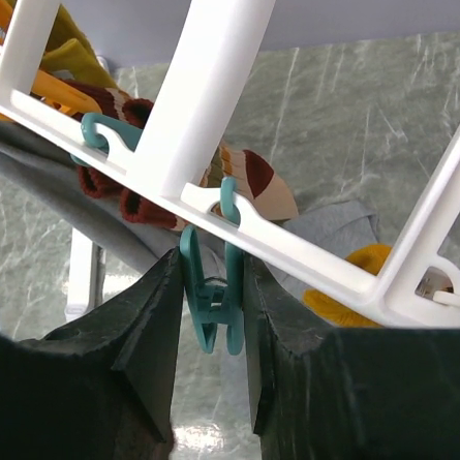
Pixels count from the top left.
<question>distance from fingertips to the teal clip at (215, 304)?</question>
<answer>16 mm.</answer>
